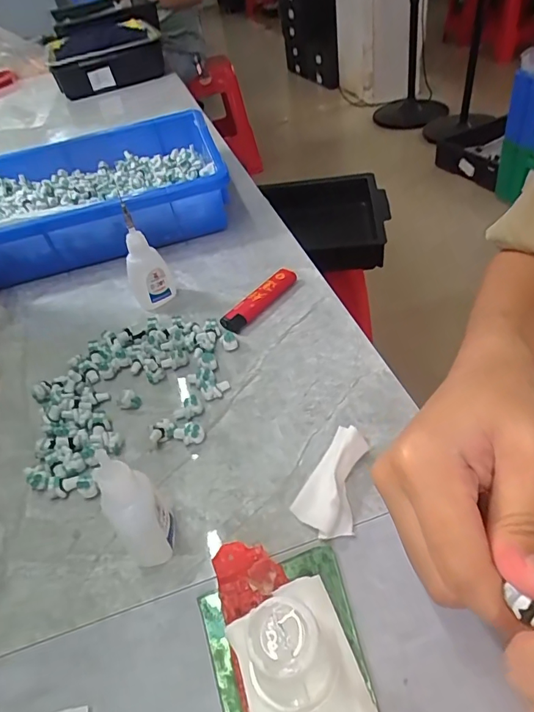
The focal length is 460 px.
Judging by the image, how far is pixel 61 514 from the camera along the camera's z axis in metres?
0.270

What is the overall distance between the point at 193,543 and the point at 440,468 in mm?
140

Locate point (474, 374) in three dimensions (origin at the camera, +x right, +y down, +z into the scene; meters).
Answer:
(0.090, 0.008, 0.201)

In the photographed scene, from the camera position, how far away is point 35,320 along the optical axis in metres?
0.420

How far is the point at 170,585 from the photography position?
0.756ft

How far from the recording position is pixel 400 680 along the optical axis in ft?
0.619

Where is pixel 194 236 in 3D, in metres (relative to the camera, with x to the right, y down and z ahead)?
(-0.076, -0.125, 0.484)

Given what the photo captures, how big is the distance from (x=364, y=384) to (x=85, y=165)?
1.680ft

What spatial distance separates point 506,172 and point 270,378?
6.766ft

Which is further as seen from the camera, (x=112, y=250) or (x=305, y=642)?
(x=112, y=250)

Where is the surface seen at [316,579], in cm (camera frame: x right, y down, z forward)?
(2.3, 10.5, 21.7)

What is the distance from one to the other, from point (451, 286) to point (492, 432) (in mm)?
2093

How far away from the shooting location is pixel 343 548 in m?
0.229

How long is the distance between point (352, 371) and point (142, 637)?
195 millimetres

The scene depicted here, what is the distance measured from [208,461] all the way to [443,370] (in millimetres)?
1984

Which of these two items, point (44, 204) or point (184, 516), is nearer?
point (184, 516)

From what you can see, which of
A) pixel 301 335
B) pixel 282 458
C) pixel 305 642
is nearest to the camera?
pixel 305 642

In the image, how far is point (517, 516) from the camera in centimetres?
15.9

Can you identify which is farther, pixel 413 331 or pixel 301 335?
pixel 413 331

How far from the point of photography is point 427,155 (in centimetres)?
226.7

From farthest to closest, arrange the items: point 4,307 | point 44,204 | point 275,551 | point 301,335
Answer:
point 44,204 > point 4,307 > point 301,335 > point 275,551

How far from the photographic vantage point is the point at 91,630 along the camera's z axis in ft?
0.727

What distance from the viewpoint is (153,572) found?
0.774ft
